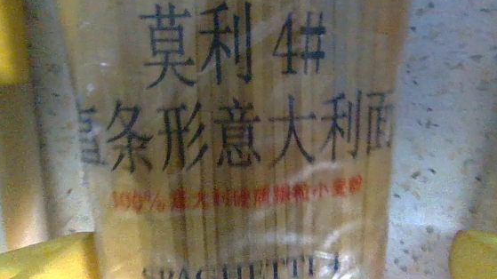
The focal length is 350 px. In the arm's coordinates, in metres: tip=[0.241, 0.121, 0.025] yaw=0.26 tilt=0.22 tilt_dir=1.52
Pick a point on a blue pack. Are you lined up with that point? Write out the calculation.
Blue pack: pixel (244, 80)
Going straight down, the gripper lands at: (276, 249)
Gap right in the image ≈ -0.006 m
Gap up in the image ≈ 0.047 m
Image right, in the arm's axes = (cos(yaw), sin(yaw)) = (cos(0.26), sin(0.26)) = (0.966, 0.257)
Image up, in the arm's axes = (-sin(yaw), cos(yaw)) = (-0.257, 0.966)
Move = gap right × image right + gap up × image up = -0.006 × (0.966, 0.257) + 0.047 × (-0.257, 0.966) = (-0.018, 0.044) m
New position = tip + move = (0.241, 0.121) + (-0.018, 0.044) = (0.223, 0.165) m
Distance to move = √((-0.018)² + 0.044²) = 0.048 m
Lined up (within 0.02 m)? 0.048 ≥ 0.02, so no
